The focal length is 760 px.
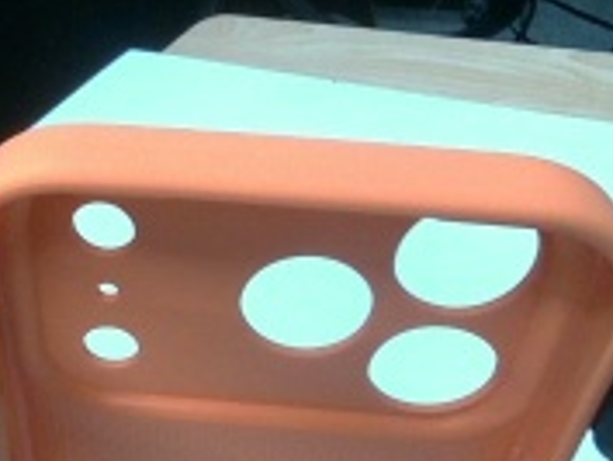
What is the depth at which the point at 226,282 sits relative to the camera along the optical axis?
0.085 meters

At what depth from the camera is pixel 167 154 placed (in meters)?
0.073

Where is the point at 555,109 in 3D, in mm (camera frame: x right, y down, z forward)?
(143, -71, 464)

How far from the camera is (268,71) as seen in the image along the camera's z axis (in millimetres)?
558

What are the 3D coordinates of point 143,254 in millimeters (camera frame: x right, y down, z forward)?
(-18, 3, 83)

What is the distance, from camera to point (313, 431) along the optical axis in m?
0.095

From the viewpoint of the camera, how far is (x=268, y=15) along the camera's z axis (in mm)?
1609

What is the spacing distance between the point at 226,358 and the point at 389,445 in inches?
0.94

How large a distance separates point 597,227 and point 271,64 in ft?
1.665

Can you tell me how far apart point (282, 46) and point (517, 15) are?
1.286 meters

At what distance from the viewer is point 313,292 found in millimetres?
364

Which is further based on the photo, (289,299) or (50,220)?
(289,299)

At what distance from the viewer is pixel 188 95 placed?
52.5 cm

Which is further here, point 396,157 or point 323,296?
point 323,296

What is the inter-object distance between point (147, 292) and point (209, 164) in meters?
0.021

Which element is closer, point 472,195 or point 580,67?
point 472,195

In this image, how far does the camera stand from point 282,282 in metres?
0.372

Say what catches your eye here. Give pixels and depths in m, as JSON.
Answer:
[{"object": "case", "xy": [296, 386], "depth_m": 0.093}]
